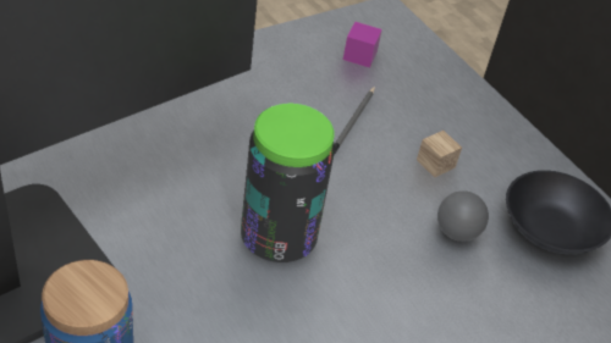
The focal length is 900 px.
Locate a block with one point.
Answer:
(362, 44)

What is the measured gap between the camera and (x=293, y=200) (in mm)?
817

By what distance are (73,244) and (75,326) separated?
199 mm

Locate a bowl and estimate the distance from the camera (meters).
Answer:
[560, 213], 0.976 meters

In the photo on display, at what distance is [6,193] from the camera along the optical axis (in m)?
0.894

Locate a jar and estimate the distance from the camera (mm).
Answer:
(286, 182), 800 mm

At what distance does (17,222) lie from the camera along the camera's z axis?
0.870 m

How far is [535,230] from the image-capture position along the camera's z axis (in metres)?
0.953

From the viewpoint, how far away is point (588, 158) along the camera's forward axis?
4.510 feet

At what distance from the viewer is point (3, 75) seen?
69.0cm

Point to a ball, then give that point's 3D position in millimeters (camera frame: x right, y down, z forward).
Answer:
[462,216], at (157, 45, 898)

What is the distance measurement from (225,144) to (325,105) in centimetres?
13.9

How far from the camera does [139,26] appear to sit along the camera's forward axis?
74.7cm

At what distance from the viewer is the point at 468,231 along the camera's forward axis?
90.2cm

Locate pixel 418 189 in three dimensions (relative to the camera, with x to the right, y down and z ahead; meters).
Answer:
(0.123, 0.020, 0.981)

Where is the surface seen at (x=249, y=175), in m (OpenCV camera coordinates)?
(-0.051, 0.003, 0.827)
